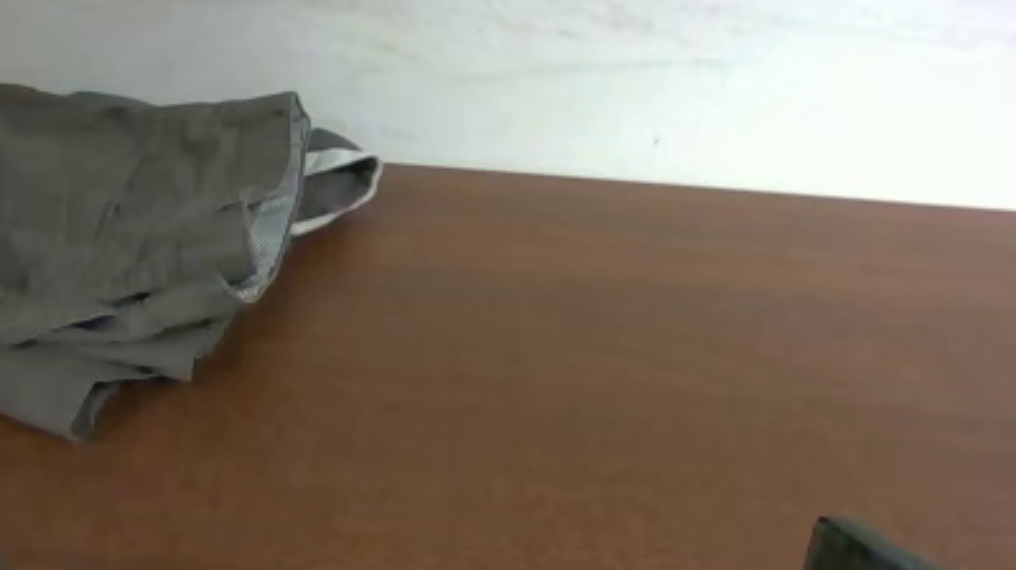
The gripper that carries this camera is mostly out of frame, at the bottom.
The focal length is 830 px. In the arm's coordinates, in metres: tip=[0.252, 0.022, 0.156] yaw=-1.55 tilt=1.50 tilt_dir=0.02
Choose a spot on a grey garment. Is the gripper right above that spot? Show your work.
Grey garment: at (39, 271)
Going straight down, the gripper lands: below the image
Offset right in the image: about -0.174 m
Offset up in the image: about 0.285 m
Image right, in the arm's axes = (cos(yaw), sin(yaw)) = (cos(-1.55), sin(-1.55)) = (0.021, -1.000)
Image up, in the arm's axes = (-sin(yaw), cos(yaw)) = (1.000, 0.021)
Move = offset right * image right + offset up * image up = -0.174 * (0.021, -1.000) + 0.285 * (1.000, 0.021) = (0.281, 0.180) m
New position = tip + move = (0.252, 0.022) + (0.281, 0.180) = (0.533, 0.202) m
Length of the move = sqrt(0.281^2 + 0.180^2) = 0.334 m
Lined up (within 0.02 m)? 0.334 >= 0.02, so no
